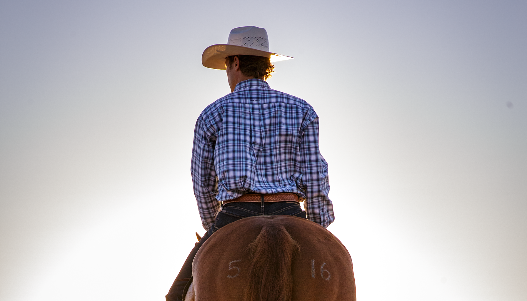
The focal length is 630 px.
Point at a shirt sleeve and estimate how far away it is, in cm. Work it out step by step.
Pixel: (315, 177)
Opposite edges: (313, 112), (321, 225)
Size in pixels = √((321 − 313)² + (225 − 112)²) = 113 px
Real size ≈ 42.9 cm
Distance = focal length × real size ÷ size in pixels = 630 × 42.9 ÷ 113 = 239.2 cm
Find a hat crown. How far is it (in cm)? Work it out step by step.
Pixel: (249, 38)
Opposite edges: (228, 35), (268, 40)
Size in pixels = √((268 − 228)² + (40 − 35)²) = 40 px
Real size ≈ 16.4 cm
Distance = focal length × real size ÷ size in pixels = 630 × 16.4 ÷ 40 = 258.3 cm
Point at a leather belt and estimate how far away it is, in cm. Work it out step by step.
Pixel: (265, 198)
Opposite edges: (222, 202), (298, 196)
Size in pixels = √((298 − 222)² + (202 − 196)²) = 76 px
Real size ≈ 27.2 cm
Distance = focal length × real size ÷ size in pixels = 630 × 27.2 ÷ 76 = 225.5 cm
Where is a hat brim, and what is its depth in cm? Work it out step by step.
Pixel: (228, 50)
Opposite edges: (201, 55), (293, 57)
Size in pixels = √((293 − 201)² + (57 − 55)²) = 92 px
Real size ≈ 39.5 cm
Distance = focal length × real size ÷ size in pixels = 630 × 39.5 ÷ 92 = 270.5 cm
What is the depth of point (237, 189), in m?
2.23
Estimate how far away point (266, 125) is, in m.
2.32
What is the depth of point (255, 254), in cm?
178.8
